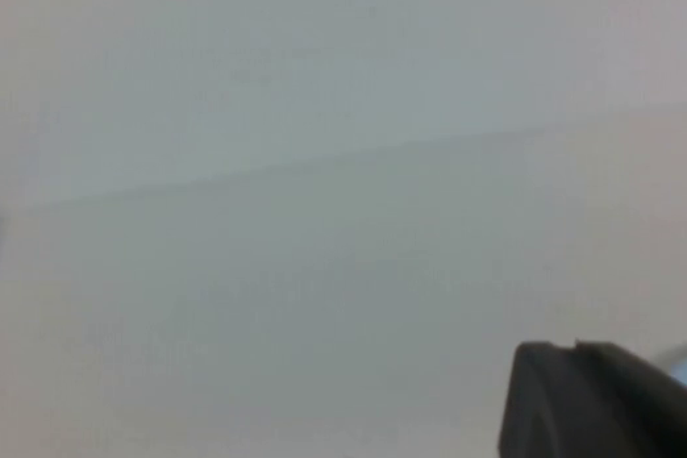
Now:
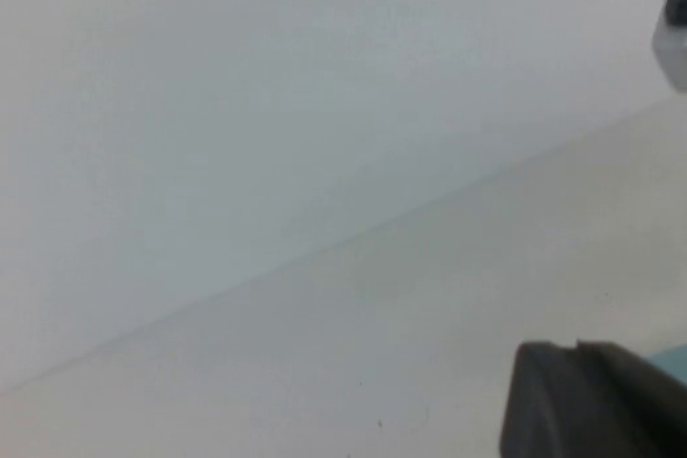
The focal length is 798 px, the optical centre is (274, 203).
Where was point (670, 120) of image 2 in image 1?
out of view
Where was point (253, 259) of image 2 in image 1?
[461, 109]
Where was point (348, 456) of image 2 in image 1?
[523, 319]
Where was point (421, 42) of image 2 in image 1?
out of view
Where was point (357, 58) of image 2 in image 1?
out of view
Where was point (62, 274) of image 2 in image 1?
[280, 83]
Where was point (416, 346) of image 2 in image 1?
[614, 234]
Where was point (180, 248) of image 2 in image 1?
[395, 82]
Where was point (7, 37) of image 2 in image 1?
out of view
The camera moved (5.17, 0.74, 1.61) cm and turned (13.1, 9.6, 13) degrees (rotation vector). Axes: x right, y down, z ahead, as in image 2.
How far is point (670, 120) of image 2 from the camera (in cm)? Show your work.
In image 1: out of view, so can't triangulate
Depth ≈ 68.8 cm
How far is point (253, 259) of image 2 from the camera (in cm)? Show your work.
In image 1: (461, 109)
Lens distortion: small
Corrected for the turn = (461, 109) rotated by (-13.1, -9.6, -13) degrees = (319, 267)
Shift in x = 319 - 253 = 66 px
Pixels from centre = 319 - 274 = 45 px
Depth = (focal length · move right - pixels from centre · move ahead) / shift = (798 · 5.17 - 45 · 1.61) / 66 = (4125.66 - 72.45) / 66 = 4053.21 / 66 = 61.4 cm
